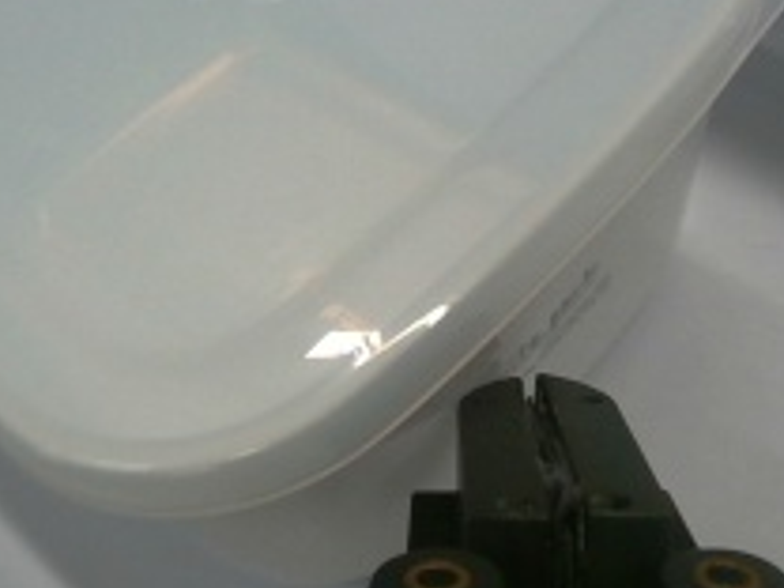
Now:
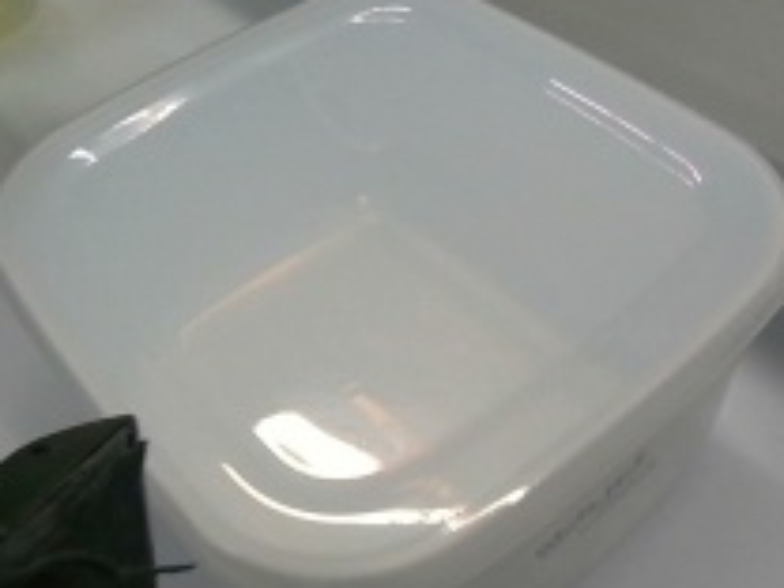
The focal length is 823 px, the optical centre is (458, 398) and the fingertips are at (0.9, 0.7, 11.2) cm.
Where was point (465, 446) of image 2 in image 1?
[358, 276]
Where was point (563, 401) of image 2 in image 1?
[468, 210]
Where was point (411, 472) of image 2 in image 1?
[299, 314]
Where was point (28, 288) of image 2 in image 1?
out of view
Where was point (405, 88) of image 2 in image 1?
out of view
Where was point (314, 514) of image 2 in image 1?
[191, 388]
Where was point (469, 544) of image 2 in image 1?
[384, 381]
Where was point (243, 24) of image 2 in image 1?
out of view
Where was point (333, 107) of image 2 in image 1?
out of view
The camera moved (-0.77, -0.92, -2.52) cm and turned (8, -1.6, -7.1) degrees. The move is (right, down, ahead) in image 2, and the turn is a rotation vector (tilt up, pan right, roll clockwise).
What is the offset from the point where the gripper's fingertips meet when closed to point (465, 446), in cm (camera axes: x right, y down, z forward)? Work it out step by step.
In image 1: (358, 276)
Lens distortion: small
With the camera's turn undone = (358, 276) rotated by (-8, 1.6, 7.1) degrees = (391, 382)
Disparity in x = 391 − 465 = -74 px
Pixels from centre = 391 − 458 = -67 px
Depth = (focal length × move right − pixels from centre × move ahead) / disparity = (823 × (-0.77) − (-67) × (-2.52)) / (-74) = (-633.71 − 168.84) / (-74) = -802.55 / (-74) = 10.8 cm
Right of the camera = (x − centre x) × depth / focal length = (465 − 458) × 10.8 / 823 = 0.1 cm
Down from the camera = (y − centre y) × depth / focal length = (446 − 398) × 10.8 / 823 = 0.6 cm
From the fingertips = (right, down, depth) − fingertips = (0.1, 0.6, 10.8) − (0.9, 0.7, 11.2) = (-0.8, -0.1, -0.4) cm
Would the fingertips close on that exact spot? yes
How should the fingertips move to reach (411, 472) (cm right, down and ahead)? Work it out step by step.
In image 1: (299, 314)
Lens distortion: small
With the camera's turn undone = (299, 314) rotated by (-8, 1.6, 7.1) degrees = (328, 412)
Disparity in x = 328 − 411 = -83 px
Pixels from centre = 328 − 458 = -130 px
Depth = (focal length × move right − pixels from centre × move ahead) / disparity = (823 × (-0.77) − (-130) × (-2.52)) / (-83) = (-633.71 − 327.6) / (-83) = -961.31 / (-83) = 11.6 cm
Right of the camera = (x − centre x) × depth / focal length = (411 − 458) × 11.6 / 823 = -0.7 cm
Down from the camera = (y − centre y) × depth / focal length = (472 − 398) × 11.6 / 823 = 1.0 cm
From the fingertips = (right, down, depth) − fingertips = (-0.7, 1.0, 11.6) − (0.9, 0.7, 11.2) = (-1.6, 0.3, 0.4) cm
Would the fingertips close on that exact spot? yes
